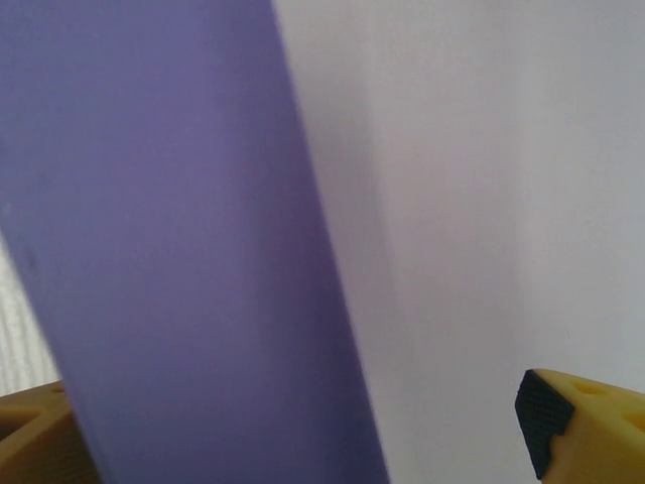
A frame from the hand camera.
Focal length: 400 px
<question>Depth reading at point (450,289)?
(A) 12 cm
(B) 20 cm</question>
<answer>(B) 20 cm</answer>
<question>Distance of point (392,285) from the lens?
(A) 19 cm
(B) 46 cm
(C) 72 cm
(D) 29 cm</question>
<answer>(A) 19 cm</answer>
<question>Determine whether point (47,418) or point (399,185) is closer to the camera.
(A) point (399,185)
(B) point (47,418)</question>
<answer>(B) point (47,418)</answer>
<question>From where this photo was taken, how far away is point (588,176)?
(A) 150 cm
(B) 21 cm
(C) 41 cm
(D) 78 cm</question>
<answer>(B) 21 cm</answer>
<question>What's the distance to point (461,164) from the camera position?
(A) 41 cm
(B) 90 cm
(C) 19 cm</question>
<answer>(C) 19 cm</answer>
